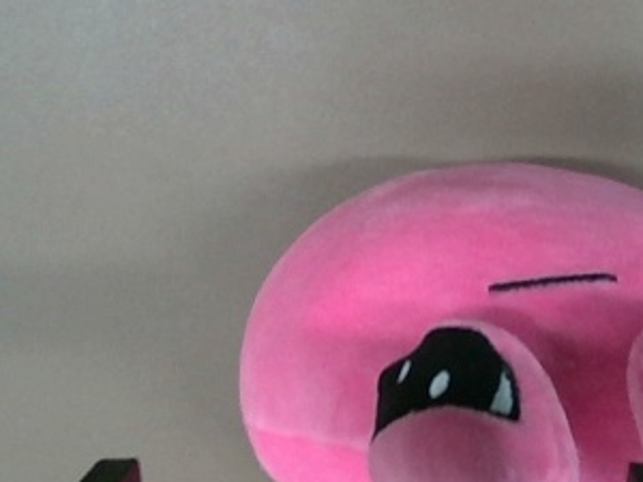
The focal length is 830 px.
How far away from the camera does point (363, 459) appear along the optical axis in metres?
0.250

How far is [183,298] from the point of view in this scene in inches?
13.97

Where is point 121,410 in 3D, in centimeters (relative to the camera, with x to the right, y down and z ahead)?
(-8.3, 7.1, 36.9)

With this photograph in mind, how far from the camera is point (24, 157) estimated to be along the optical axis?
349 mm

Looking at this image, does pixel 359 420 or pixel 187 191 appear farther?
pixel 187 191

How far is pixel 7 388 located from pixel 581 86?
270 mm

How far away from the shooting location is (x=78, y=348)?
365 millimetres

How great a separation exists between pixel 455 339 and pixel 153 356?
177mm

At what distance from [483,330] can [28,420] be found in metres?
0.230

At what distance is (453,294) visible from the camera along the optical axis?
24.7cm

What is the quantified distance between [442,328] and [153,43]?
175mm

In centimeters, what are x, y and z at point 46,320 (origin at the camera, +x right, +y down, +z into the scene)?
(-11.3, 3.2, 36.4)

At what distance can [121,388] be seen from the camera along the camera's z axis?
36.7 centimetres

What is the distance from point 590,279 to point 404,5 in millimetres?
139

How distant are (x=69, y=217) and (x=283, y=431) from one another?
0.142 meters

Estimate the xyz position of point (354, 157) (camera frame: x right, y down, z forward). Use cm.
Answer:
(1.4, -3.4, 33.3)

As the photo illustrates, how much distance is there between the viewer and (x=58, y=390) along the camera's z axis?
0.371 metres

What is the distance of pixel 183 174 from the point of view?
343 mm

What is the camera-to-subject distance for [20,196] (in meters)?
0.353

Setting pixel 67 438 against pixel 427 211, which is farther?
pixel 67 438

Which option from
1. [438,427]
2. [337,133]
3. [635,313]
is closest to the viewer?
[438,427]

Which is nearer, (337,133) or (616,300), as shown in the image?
(616,300)

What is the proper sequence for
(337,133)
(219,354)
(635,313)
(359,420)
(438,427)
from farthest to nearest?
1. (219,354)
2. (337,133)
3. (359,420)
4. (635,313)
5. (438,427)
